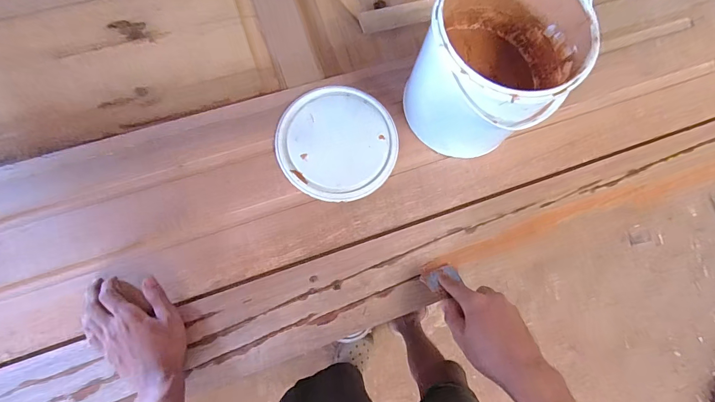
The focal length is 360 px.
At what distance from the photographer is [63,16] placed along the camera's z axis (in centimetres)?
59.4

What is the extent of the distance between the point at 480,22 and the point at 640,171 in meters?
0.344

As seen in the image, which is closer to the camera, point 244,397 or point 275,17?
point 275,17

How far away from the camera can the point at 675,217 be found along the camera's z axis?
1.535 meters

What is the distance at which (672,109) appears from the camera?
59.7 centimetres

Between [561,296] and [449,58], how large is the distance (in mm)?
1375

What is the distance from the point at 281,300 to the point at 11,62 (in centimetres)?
56.2

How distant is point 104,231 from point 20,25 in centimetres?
38.9

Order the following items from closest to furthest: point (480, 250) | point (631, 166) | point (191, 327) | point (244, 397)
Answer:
point (191, 327), point (480, 250), point (631, 166), point (244, 397)

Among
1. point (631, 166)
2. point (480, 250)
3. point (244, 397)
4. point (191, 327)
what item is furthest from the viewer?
point (244, 397)

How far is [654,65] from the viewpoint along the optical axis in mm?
609

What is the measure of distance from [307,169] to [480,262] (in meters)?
0.279

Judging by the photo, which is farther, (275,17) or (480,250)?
(275,17)

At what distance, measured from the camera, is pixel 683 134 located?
0.586 m

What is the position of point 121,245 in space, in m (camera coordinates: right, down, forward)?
(-0.322, 0.061, 0.485)

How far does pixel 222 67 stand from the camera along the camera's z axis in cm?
58.5

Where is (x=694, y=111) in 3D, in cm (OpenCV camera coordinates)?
(56.9, -15.1, 60.2)

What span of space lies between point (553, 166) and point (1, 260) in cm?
79.0

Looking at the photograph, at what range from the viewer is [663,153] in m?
0.570

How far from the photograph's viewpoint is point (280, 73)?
0.593 metres

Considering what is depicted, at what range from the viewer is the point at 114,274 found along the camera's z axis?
0.472 m

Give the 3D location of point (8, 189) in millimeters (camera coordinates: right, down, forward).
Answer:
(-474, -15, 483)

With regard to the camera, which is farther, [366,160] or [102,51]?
[102,51]
